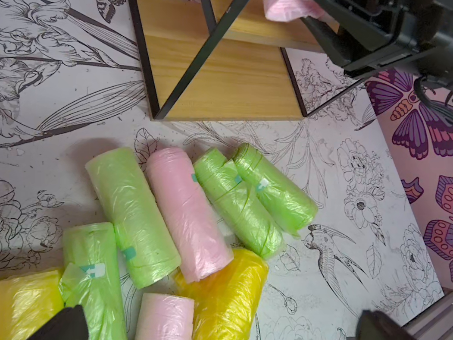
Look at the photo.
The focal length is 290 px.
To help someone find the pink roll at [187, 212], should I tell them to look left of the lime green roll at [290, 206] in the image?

Yes.

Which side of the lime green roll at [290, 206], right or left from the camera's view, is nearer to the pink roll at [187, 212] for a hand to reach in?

Left.

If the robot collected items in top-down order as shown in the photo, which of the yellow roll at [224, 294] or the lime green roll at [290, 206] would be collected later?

The yellow roll.

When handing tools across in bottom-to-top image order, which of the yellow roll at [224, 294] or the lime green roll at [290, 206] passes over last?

The lime green roll.

